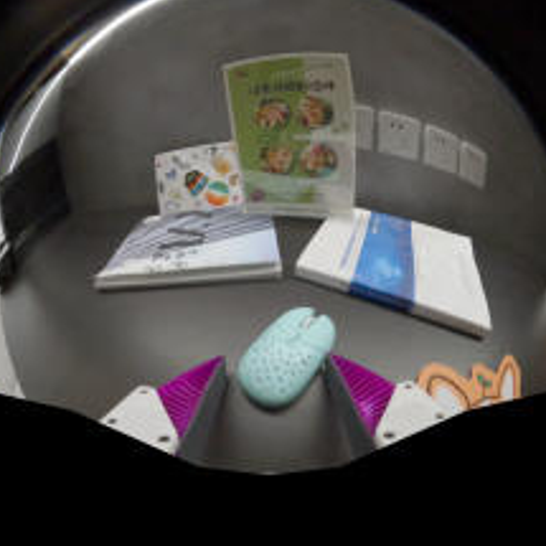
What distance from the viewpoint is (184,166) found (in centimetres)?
41.9

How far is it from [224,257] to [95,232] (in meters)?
0.463

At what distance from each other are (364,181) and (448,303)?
295mm

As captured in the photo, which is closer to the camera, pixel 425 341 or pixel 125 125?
pixel 425 341

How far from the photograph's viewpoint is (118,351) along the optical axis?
0.202m

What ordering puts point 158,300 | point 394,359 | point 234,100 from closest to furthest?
point 394,359 < point 158,300 < point 234,100

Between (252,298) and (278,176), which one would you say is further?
(278,176)

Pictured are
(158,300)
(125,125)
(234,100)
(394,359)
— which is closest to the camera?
(394,359)

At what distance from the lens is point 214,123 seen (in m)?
0.387

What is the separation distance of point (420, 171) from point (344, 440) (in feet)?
1.557

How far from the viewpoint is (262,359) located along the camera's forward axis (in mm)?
164

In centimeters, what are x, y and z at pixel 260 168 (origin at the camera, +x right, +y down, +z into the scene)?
(-2.2, -18.6, 36.7)

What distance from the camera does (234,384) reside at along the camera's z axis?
0.603 feet

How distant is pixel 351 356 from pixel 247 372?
0.106m

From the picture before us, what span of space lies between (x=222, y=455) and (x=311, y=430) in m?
0.077

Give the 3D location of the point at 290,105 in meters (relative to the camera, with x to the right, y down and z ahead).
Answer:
(0.030, -0.270, 0.281)

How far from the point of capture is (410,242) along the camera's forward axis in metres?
0.314

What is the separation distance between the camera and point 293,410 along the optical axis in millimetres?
164

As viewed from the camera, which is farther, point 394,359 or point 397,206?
point 397,206

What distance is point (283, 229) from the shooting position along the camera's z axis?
39.7 centimetres

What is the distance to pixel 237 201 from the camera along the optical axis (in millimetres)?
457

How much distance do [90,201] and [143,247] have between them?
0.575m

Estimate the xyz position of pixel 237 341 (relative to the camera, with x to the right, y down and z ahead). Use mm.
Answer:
(-37, 71, 222)
